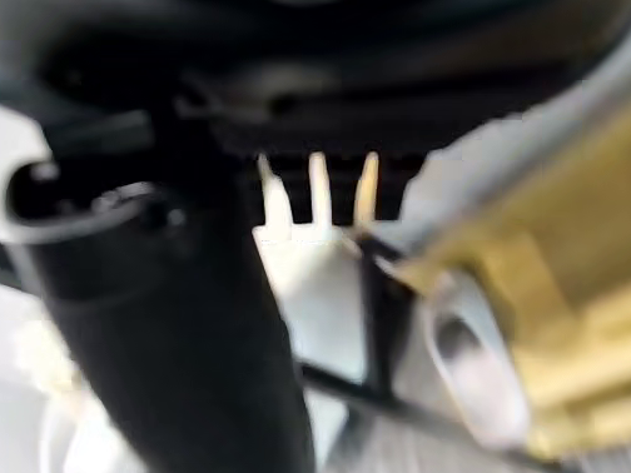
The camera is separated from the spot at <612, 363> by 39.0 centimetres.
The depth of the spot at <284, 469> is 10.2 centimetres.
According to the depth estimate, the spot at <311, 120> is 6.1 centimetres from the camera.
